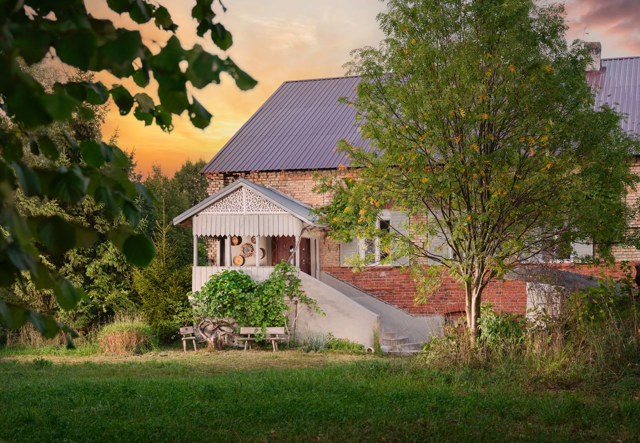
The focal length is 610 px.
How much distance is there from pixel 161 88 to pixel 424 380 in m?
7.57

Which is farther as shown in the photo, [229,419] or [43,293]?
[43,293]

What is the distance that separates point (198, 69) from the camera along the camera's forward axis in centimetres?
195

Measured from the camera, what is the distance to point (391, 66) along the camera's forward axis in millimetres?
9680

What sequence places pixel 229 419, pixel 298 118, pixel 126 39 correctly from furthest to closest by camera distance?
pixel 298 118
pixel 229 419
pixel 126 39

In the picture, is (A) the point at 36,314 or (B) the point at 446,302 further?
(B) the point at 446,302

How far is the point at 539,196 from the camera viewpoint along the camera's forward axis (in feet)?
30.2

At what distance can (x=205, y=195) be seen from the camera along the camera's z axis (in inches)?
1577

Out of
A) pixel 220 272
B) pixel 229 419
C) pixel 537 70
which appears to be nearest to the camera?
pixel 229 419

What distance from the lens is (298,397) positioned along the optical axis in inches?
314

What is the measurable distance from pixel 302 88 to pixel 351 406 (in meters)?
17.7

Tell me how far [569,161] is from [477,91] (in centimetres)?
169

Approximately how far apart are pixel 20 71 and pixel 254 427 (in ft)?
18.2

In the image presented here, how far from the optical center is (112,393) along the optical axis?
840 centimetres

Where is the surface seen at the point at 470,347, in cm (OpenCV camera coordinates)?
(245, 205, 989)

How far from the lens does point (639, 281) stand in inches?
407

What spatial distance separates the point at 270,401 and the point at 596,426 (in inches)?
150

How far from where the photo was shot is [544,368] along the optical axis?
8789 millimetres

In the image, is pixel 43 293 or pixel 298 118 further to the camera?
pixel 298 118

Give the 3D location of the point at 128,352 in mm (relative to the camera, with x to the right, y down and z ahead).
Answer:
(-4638, 3173, 14727)

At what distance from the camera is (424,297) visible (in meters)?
10.5

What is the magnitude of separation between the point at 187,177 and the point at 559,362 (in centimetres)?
3345

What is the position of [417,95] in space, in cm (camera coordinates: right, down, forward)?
(149, -192, 931)
